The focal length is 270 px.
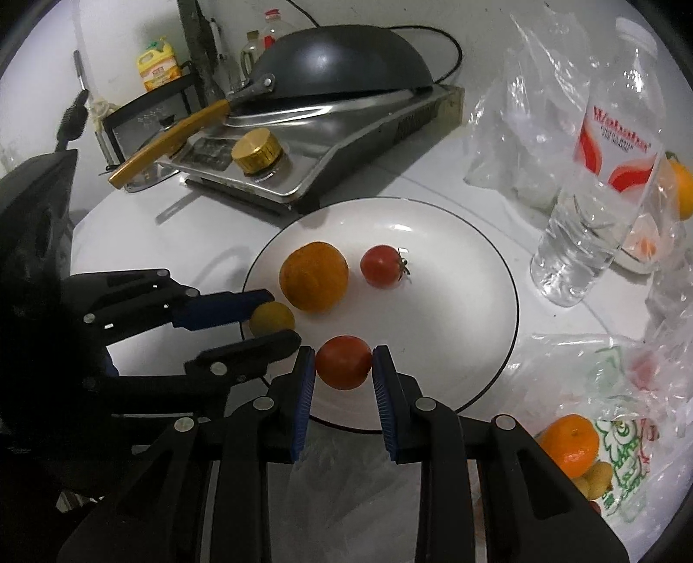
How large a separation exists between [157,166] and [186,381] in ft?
1.914

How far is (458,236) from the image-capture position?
0.609ft

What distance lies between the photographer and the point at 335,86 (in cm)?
25.4

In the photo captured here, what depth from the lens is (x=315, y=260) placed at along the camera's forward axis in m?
0.154

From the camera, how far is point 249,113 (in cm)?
26.4

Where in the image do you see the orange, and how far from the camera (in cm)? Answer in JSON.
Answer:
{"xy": [314, 277], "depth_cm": 15.1}

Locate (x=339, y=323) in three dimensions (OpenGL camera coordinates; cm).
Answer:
(-0.2, -2.7, -17.3)

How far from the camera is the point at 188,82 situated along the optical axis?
1.997ft

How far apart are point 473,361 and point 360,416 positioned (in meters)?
0.072

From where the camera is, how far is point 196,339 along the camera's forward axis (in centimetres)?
18.3

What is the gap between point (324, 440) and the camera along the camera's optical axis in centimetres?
13.0

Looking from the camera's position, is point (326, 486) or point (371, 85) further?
point (371, 85)

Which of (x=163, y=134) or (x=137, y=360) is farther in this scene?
(x=163, y=134)

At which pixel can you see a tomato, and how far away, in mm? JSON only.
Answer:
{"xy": [343, 363], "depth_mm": 115}

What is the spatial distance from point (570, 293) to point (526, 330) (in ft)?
0.170

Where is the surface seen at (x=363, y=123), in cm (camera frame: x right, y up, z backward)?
(1.9, 14.7, -21.6)

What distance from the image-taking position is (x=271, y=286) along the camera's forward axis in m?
0.178

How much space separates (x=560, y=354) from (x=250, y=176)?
10.77 inches
